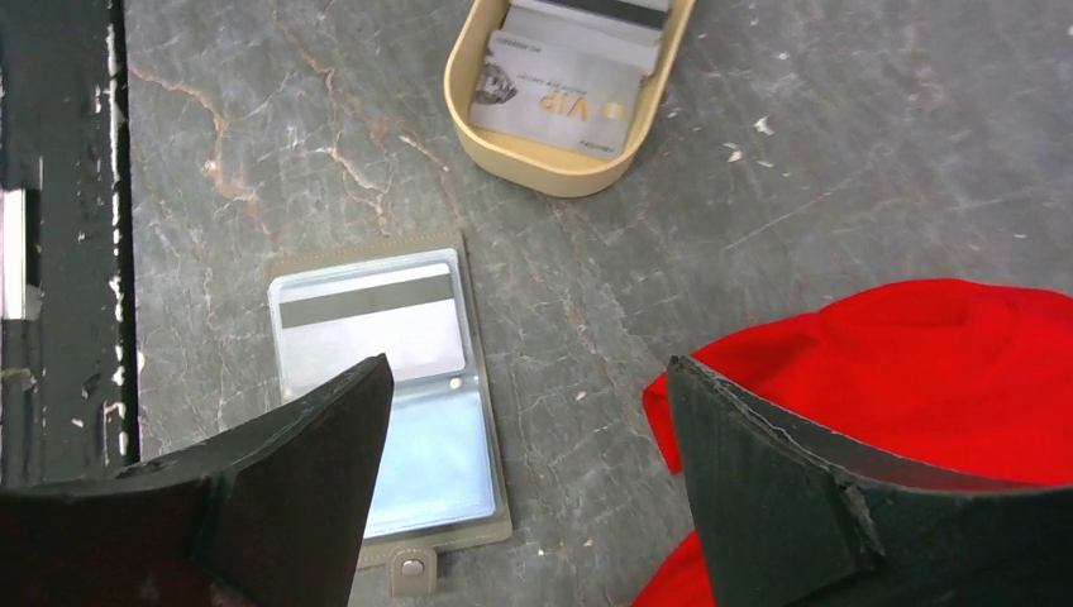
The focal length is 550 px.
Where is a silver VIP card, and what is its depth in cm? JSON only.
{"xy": [557, 94], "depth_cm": 29.6}
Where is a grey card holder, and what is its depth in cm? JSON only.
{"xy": [373, 297], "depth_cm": 26.9}
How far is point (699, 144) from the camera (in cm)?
30.5
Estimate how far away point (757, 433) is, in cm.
9.1
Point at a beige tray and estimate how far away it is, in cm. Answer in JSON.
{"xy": [549, 170], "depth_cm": 25.6}
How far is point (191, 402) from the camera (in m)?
0.276
